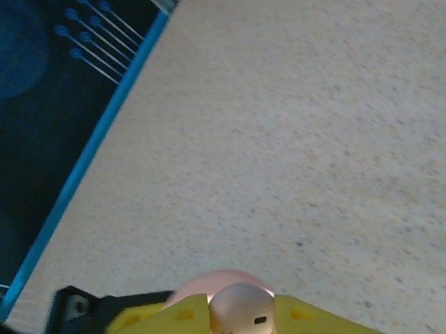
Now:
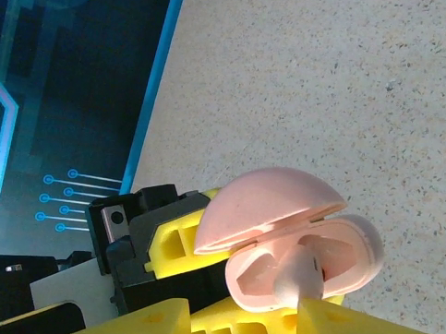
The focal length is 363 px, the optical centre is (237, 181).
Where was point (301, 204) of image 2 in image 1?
moved
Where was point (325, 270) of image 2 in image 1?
moved
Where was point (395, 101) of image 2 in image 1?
[305, 257]
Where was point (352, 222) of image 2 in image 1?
moved
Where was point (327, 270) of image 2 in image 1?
moved
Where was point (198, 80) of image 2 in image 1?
[118, 194]
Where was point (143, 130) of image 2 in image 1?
[49, 232]
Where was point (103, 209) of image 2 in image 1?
moved
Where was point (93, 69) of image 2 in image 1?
[7, 161]
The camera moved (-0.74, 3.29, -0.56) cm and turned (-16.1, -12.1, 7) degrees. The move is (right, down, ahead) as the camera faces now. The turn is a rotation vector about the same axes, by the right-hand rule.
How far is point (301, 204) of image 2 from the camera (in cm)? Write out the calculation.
In image 1: it moved, so can't triangulate
Estimated depth ≈ 8.8 cm
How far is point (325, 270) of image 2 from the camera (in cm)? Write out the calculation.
In image 1: it moved, so can't triangulate
Estimated depth ≈ 10.2 cm
